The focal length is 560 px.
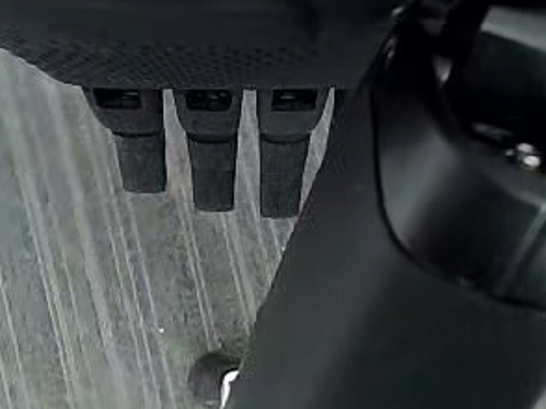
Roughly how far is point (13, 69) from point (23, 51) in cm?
57.9

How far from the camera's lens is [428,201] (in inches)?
2.41

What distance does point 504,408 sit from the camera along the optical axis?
74mm

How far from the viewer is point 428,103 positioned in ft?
0.197

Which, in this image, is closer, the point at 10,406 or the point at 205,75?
the point at 205,75

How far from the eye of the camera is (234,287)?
61.2 centimetres

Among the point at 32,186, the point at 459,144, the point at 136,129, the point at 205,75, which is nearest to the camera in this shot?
the point at 459,144

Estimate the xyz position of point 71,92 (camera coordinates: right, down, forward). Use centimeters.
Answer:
(-21.4, -12.0, 59.4)

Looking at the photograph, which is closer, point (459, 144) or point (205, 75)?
point (459, 144)

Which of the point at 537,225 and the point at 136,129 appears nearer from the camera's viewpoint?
the point at 537,225

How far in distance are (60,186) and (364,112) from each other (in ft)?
1.886

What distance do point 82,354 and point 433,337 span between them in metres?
0.591

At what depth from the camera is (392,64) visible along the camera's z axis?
6.4cm

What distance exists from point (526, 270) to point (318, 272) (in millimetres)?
26

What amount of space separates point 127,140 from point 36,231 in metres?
0.502

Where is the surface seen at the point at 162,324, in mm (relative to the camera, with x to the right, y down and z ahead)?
(-118, 129, 606)

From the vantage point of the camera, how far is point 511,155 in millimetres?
62

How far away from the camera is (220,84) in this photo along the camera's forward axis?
8.4 centimetres

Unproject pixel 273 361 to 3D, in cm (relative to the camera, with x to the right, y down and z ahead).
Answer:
(0.0, 2.4, 8.6)

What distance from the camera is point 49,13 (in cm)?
6.2

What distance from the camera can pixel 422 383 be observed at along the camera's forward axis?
0.074m

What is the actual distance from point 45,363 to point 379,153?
615mm

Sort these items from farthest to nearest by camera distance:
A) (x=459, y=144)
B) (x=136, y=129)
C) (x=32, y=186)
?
(x=32, y=186) → (x=136, y=129) → (x=459, y=144)
